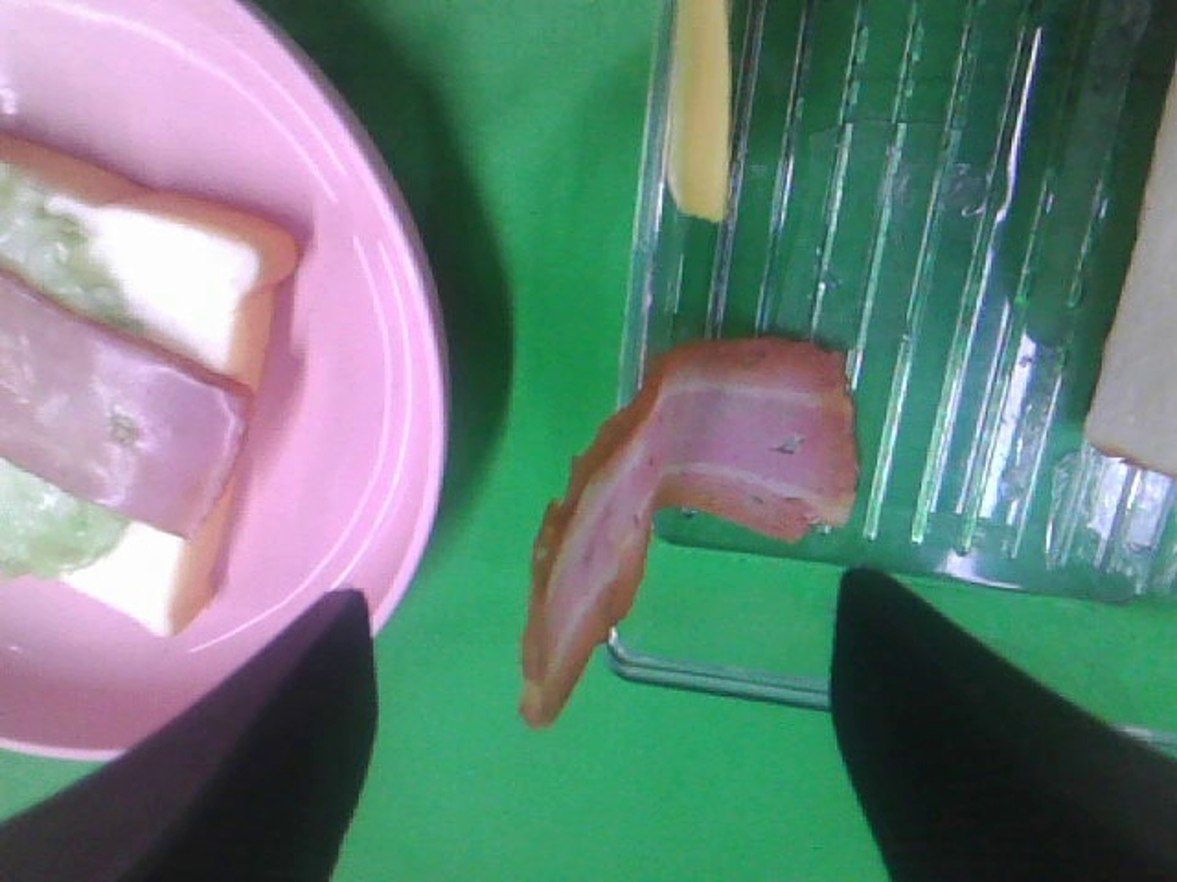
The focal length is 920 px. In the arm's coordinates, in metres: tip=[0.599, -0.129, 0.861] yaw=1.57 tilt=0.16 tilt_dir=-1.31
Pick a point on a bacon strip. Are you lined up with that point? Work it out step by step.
Bacon strip: at (738, 430)
Spot straight below the gripper: (618, 512)
Error right in the picture ≈ 0.022 m
Error up in the picture ≈ -0.013 m (measured parallel to the ground, though from here the point appears above the landing spot)
Picture right, in the arm's axes = (cos(yaw), sin(yaw)) = (cos(1.57), sin(1.57)) = (0.001, 1.000)
Picture up, in the arm's axes = (-sin(yaw), cos(yaw)) = (-1.000, 0.001)
Move = error right · picture right + error up · picture up = 0.022 · (0.001, 1.000) + (-0.013) · (-1.000, 0.001) = (0.013, 0.022) m
Target = tip + move = (0.599, -0.129) + (0.013, 0.022) = (0.612, -0.107) m
Length of the move = √(0.013² + 0.022²) = 0.026 m
Lined up (within 0.02 m)? 0.026 ≥ 0.02, so no
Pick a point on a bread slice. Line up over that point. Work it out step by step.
Bread slice: at (197, 265)
Spot straight below the gripper: (618, 512)
Error right in the picture ≈ -0.097 m
Error up in the picture ≈ 0.024 m
Picture right, in the arm's axes = (cos(yaw), sin(yaw)) = (cos(1.57), sin(1.57)) = (0.001, 1.000)
Picture up, in the arm's axes = (-sin(yaw), cos(yaw)) = (-1.000, 0.001)
Move = error right · picture right + error up · picture up = -0.097 · (0.001, 1.000) + 0.024 · (-1.000, 0.001) = (-0.024, -0.097) m
Target = tip + move = (0.599, -0.129) + (-0.024, -0.097) = (0.575, -0.226) m
Length of the move = √((-0.024)² + (-0.097)²) = 0.100 m
Lined up already (within 0.02 m)? 0.100 ≥ 0.02, so no
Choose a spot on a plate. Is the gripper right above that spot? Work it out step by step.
Plate: at (186, 96)
Spot straight below the gripper: (618, 512)
Error right in the picture ≈ -0.107 m
Error up in the picture ≈ 0.057 m
Picture right, in the arm's axes = (cos(yaw), sin(yaw)) = (cos(1.57), sin(1.57)) = (0.001, 1.000)
Picture up, in the arm's axes = (-sin(yaw), cos(yaw)) = (-1.000, 0.001)
Move = error right · picture right + error up · picture up = -0.107 · (0.001, 1.000) + 0.057 · (-1.000, 0.001) = (-0.057, -0.107) m
Target = tip + move = (0.599, -0.129) + (-0.057, -0.107) = (0.542, -0.236) m
Length of the move = √((-0.057)² + (-0.107)²) = 0.121 m
Lined up (within 0.02 m)? 0.121 ≥ 0.02, so no
